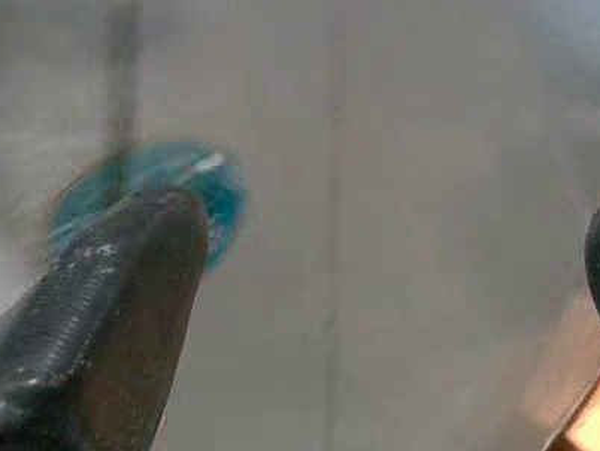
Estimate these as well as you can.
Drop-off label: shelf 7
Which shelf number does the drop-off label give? The drop-off label gives shelf 7.
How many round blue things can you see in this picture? There is one round blue thing.
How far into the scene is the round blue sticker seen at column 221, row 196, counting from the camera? 23.9 cm.
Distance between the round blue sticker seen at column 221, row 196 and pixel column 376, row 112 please 8.4 cm.
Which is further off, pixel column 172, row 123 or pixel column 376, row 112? Pixel column 376, row 112.
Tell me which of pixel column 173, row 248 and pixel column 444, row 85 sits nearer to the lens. Pixel column 173, row 248.
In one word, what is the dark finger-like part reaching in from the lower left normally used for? Gripping
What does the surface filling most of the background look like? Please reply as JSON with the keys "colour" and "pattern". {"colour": "grey", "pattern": "mostly plain with faint dark vertical lines"}
